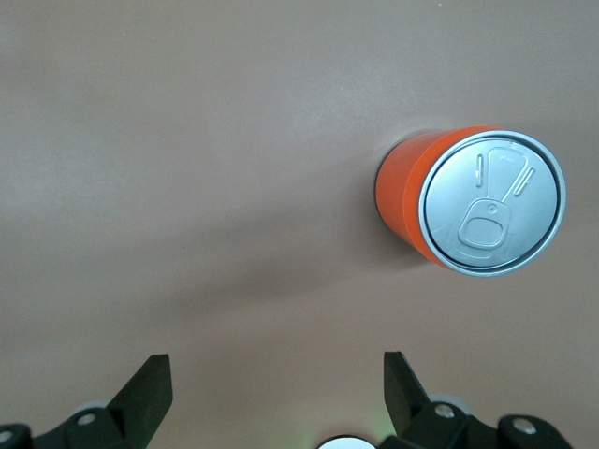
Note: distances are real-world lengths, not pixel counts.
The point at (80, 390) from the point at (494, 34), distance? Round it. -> 95 centimetres
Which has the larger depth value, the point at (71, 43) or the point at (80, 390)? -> The point at (80, 390)
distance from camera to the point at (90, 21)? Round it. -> 56 centimetres
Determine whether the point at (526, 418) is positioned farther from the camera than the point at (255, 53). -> No
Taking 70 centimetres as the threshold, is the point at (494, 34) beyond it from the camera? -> No
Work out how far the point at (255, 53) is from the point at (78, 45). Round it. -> 28 centimetres
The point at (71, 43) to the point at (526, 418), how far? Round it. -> 72 centimetres
